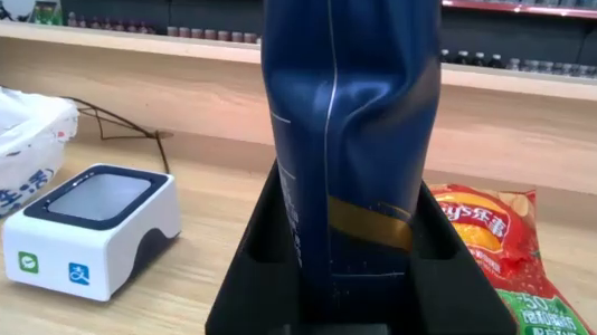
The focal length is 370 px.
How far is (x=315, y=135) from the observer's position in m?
0.060

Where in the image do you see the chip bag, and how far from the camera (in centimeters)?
(505, 260), 27.4 centimeters

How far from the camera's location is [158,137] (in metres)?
0.680

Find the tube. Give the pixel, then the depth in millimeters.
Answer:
(350, 132), 58 millimeters

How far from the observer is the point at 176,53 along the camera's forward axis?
568 mm

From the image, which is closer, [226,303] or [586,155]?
[226,303]

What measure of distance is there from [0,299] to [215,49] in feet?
1.279

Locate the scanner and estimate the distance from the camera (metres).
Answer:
(89,230), 0.290 metres

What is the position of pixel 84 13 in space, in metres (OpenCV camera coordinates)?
(-1.239, -0.891, 2.158)

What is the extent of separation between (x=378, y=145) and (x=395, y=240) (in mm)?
22

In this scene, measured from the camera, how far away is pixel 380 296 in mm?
77

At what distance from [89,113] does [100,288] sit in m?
0.584

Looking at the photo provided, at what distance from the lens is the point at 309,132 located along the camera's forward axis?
6.0 cm

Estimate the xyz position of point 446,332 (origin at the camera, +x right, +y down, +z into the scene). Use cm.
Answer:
(2.6, 2.9, 6.3)

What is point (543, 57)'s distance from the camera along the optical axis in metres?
1.659

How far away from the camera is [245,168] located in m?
0.582

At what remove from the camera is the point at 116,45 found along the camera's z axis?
0.590m

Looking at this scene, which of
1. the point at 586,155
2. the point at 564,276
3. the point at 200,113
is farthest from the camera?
the point at 200,113

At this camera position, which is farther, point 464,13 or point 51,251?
point 464,13

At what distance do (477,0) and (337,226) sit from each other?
1.878 metres
